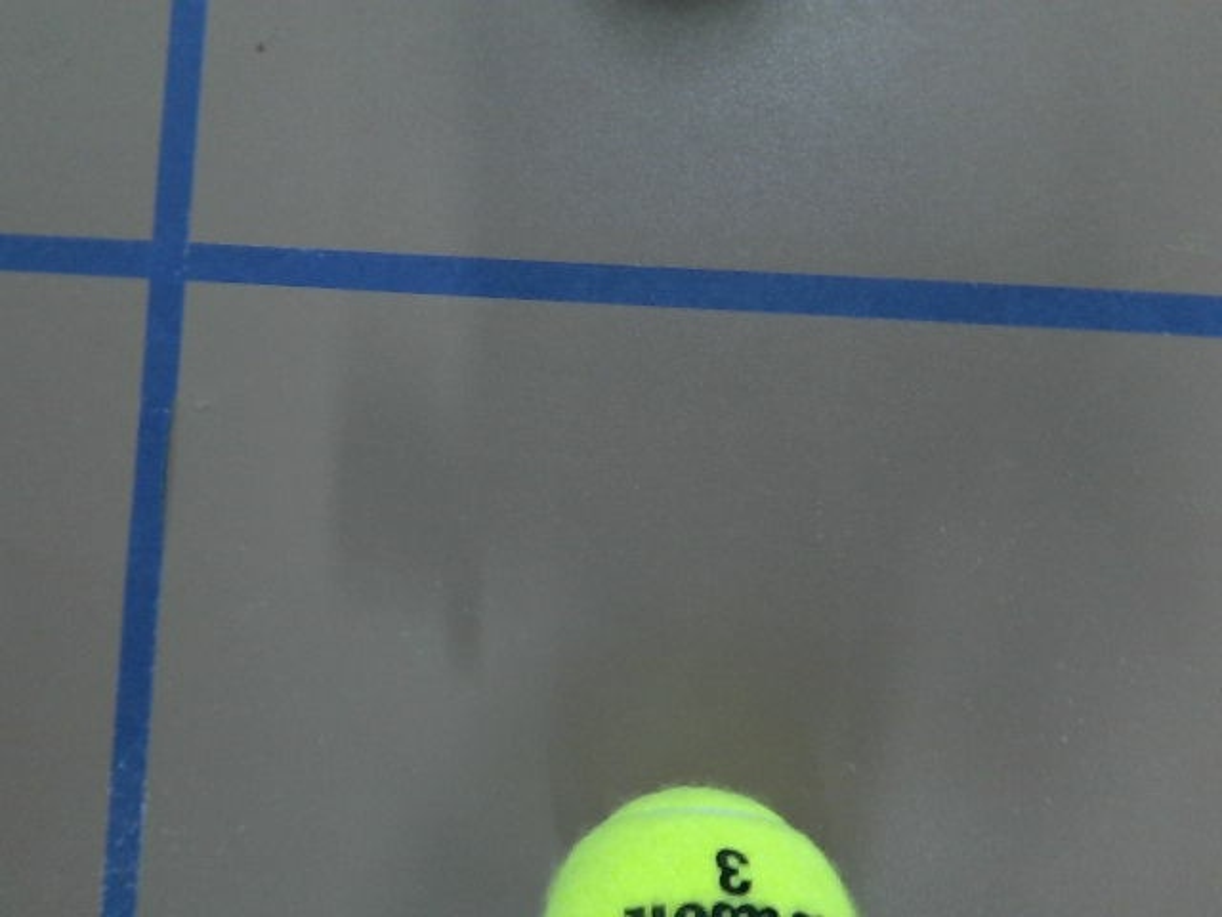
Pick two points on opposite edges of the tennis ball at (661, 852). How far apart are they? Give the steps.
True size ≈ 5.1 cm
Edges: (571, 852), (821, 852)
Apparent size = 821 - 571 = 250 px
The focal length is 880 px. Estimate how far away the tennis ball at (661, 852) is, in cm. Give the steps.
Depth = focal length * true size / apparent size = 880 * 5.1 / 250 = 18.0 cm
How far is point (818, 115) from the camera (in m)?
0.21
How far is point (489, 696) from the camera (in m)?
0.22
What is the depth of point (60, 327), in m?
0.22
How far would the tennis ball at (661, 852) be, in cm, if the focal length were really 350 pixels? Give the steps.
Depth = focal length * true size / apparent size = 350 * 5.1 / 250 = 7.1 cm
